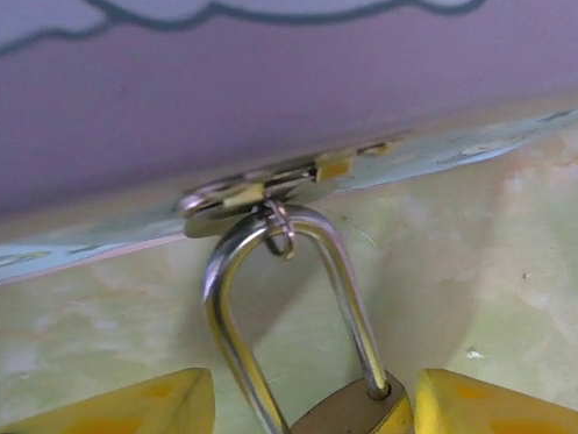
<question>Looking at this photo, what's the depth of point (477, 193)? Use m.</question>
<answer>0.122</answer>
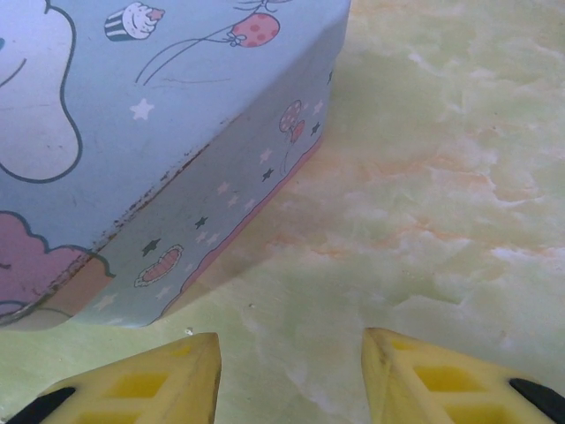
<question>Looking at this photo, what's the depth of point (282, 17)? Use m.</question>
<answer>0.095</answer>
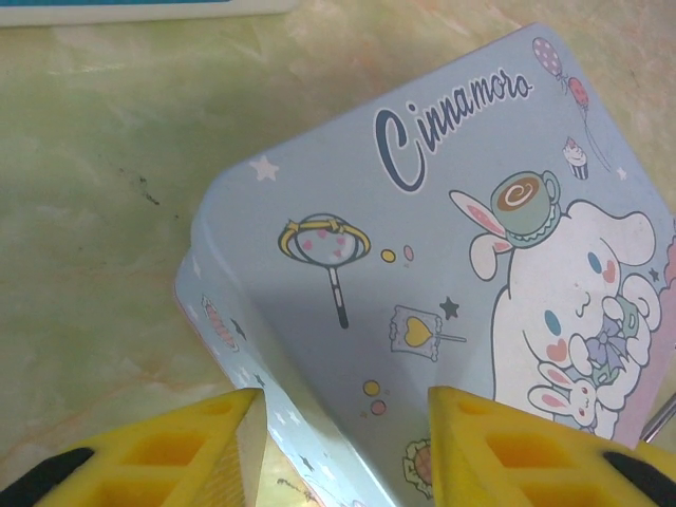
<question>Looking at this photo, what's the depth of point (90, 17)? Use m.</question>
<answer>0.146</answer>
